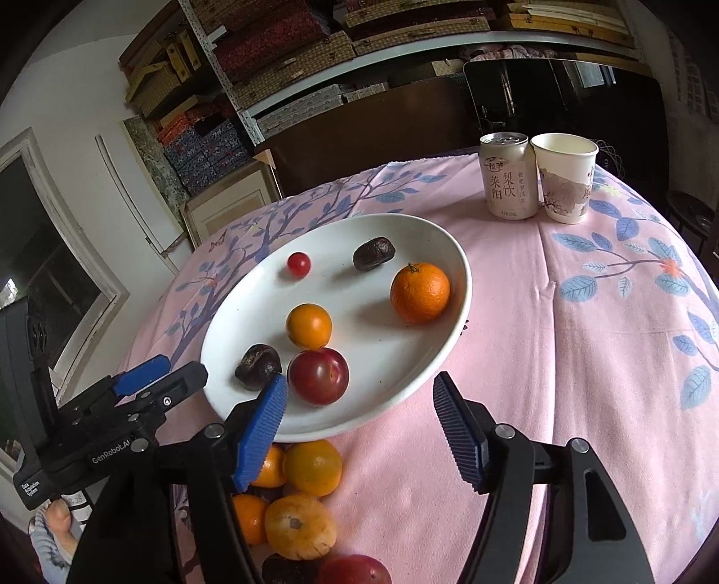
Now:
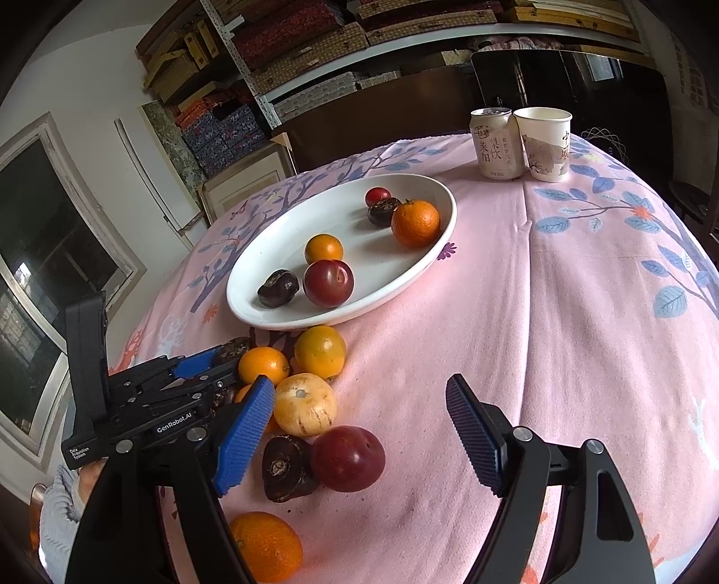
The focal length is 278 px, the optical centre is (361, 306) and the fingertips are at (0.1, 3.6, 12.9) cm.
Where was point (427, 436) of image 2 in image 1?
[436, 560]
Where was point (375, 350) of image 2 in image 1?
[376, 461]
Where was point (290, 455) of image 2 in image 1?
[291, 578]
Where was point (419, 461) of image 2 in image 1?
[428, 581]
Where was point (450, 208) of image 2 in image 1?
[463, 273]
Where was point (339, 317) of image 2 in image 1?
[333, 432]
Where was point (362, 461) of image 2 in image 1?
out of view
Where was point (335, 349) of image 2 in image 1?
[329, 468]
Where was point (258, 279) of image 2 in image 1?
[235, 349]
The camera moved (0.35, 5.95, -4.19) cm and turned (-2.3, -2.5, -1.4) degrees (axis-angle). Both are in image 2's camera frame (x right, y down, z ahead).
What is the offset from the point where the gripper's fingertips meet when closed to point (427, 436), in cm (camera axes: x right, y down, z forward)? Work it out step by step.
In image 1: (436, 560)
Lens distortion: too large to triangulate
Estimated depth ≈ 14.2 cm
Right of the camera ≈ 3.7 cm
Down from the camera ≈ 7.4 cm
Offset = (right, down, depth) - fingertips = (3.7, 7.4, 14.2) - (0.1, 3.6, 12.9) = (3.6, 3.8, 1.3) cm
Between the fingers? no
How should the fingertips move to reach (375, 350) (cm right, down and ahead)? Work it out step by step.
In image 1: (376, 461)
Lens distortion: too large to triangulate
Estimated depth ≈ 20.0 cm
Right of the camera = (x - centre x) × depth / focal length = (375 - 361) × 20.0 / 278 = 1.0 cm
Down from the camera = (y - centre y) × depth / focal length = (350 - 306) × 20.0 / 278 = 3.2 cm
Offset = (right, down, depth) - fingertips = (1.0, 3.2, 20.0) - (0.1, 3.6, 12.9) = (0.9, -0.4, 7.1) cm
Between the fingers? no
